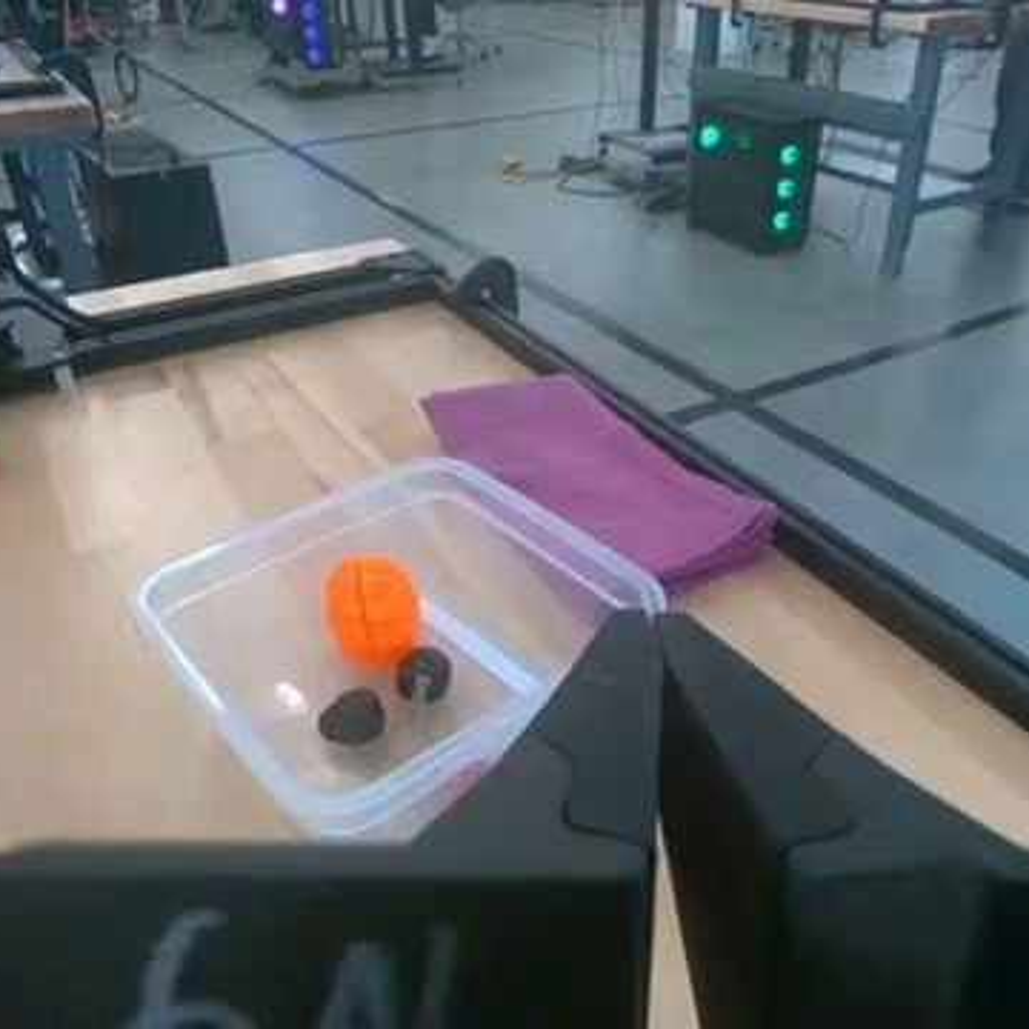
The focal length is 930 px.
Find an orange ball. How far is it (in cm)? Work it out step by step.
Pixel: (373, 598)
Edges: (373, 558), (373, 664)
Apparent size = 664 - 558 = 106 px
Real size ≈ 4.8 cm
Distance = focal length × real size / apparent size = 930 × 4.8 / 106 = 42.1 cm
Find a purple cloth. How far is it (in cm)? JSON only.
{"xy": [530, 430], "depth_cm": 60.1}
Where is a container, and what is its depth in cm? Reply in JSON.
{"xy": [524, 584], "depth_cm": 45.1}
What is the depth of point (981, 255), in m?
3.499
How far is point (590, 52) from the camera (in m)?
5.843
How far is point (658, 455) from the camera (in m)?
0.567
